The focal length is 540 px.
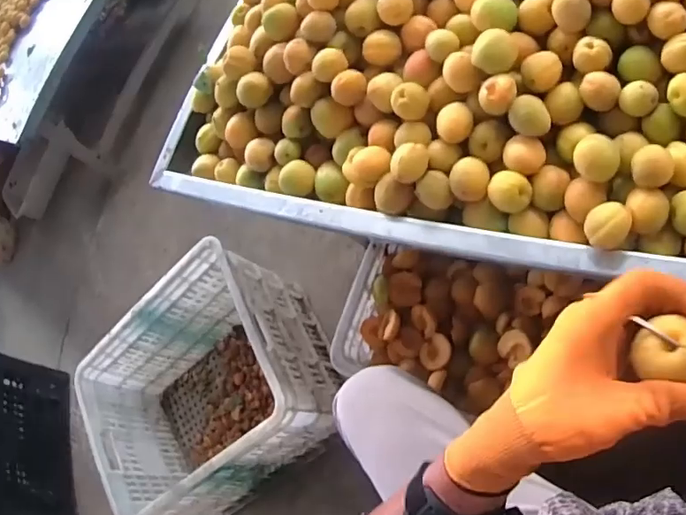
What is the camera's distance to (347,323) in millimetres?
764

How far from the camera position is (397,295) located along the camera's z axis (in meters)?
0.763

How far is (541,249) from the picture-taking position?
18.64 inches

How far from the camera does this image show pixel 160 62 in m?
1.582

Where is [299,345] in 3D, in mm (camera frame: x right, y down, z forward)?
(-85, 156, 976)

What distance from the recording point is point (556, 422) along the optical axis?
0.245 metres

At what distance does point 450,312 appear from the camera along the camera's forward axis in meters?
0.739

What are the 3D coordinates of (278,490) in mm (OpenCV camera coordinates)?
(-169, 471, 1056)

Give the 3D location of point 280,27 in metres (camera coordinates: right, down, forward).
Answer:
(-0.095, -0.275, 0.638)

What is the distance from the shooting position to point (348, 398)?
610 mm

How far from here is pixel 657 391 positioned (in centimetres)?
22.4

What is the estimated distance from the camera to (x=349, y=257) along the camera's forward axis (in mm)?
1114

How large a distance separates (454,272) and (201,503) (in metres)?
0.685
